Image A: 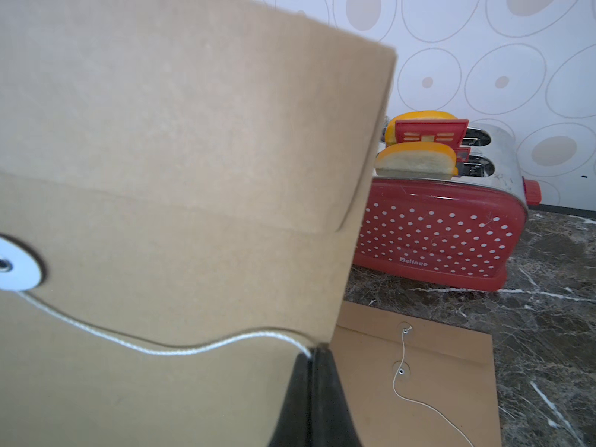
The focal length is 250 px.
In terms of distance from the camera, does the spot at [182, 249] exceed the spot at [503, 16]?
no
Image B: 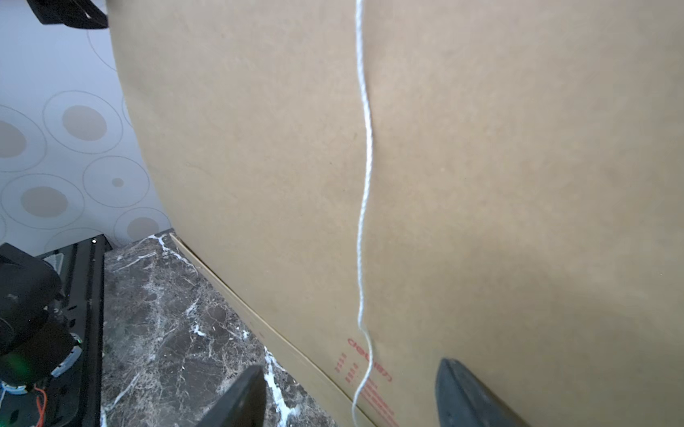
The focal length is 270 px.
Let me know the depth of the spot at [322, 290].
That's 13.0 cm.
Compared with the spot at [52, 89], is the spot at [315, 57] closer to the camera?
yes
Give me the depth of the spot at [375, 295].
10.5 cm.
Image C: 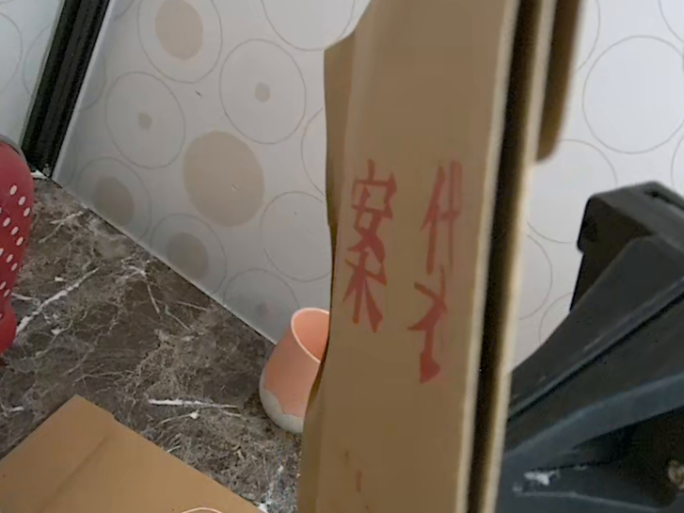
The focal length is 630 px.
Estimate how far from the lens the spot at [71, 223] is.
Looks like 74.4 cm.
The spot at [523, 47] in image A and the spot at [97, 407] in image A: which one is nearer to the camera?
The spot at [97, 407] in image A is closest.
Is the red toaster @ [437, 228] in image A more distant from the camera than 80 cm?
no
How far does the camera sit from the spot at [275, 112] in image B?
It's roughly 10.5 cm from the lens.
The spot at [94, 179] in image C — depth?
I'd say 86.0 cm.
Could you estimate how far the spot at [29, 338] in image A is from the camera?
The depth is 11.7 cm.
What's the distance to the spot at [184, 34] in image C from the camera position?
76.3 cm or so.
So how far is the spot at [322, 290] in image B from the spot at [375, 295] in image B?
I'd say 3.4 cm.
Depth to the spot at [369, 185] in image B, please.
8.8 cm from the camera.
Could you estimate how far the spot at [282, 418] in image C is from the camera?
The spot at [282, 418] in image C sits about 63.8 cm away.
